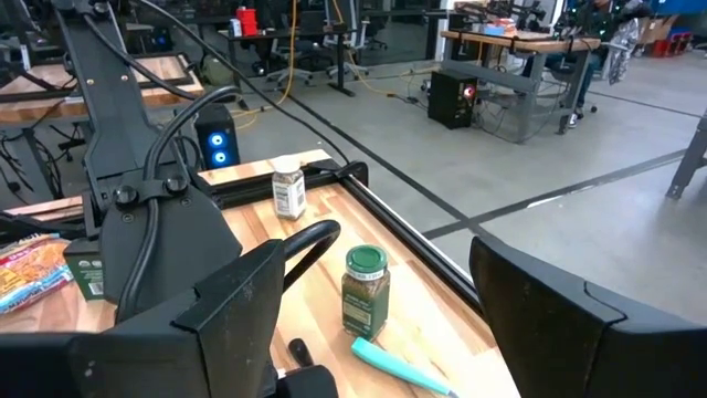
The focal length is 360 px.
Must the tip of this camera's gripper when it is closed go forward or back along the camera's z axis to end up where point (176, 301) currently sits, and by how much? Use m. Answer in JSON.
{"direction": "back", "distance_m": 0.040}

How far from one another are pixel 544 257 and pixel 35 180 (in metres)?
2.360

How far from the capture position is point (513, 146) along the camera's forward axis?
3.200 meters

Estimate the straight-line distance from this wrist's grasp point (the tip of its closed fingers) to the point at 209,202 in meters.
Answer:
0.125

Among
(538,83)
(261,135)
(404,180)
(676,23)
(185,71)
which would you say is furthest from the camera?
(676,23)

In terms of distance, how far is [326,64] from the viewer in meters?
5.189

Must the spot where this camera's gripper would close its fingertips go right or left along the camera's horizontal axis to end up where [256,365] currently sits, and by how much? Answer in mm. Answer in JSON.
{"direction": "left", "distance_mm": 33}

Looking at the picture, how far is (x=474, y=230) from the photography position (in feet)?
6.884

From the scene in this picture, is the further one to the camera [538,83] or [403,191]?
[538,83]

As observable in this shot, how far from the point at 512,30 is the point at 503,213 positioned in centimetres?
189.6

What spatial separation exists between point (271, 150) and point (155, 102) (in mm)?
1651

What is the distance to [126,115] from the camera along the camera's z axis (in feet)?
0.890

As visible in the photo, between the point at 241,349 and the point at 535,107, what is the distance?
3851mm

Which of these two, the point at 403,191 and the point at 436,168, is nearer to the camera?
the point at 403,191

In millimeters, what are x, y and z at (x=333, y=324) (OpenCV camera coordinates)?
(-23, 155, 440)

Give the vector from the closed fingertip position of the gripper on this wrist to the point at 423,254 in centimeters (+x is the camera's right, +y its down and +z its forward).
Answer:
(9.7, 6.8, 43.2)

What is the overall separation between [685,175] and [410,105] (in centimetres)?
265.1

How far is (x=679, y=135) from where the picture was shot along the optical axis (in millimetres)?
3399

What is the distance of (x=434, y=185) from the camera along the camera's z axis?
2584 millimetres

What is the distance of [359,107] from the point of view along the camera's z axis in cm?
424.0

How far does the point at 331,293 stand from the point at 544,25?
3589mm

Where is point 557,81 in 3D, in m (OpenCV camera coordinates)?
(1.956, -1.103, 3.400)

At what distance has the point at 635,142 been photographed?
3277 mm

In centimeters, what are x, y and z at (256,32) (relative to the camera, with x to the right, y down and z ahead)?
(-100.2, -173.5, 378.1)

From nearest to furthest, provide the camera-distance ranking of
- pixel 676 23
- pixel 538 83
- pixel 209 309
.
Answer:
pixel 209 309
pixel 538 83
pixel 676 23

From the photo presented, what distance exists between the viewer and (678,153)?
3.057 metres

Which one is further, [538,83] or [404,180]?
[538,83]
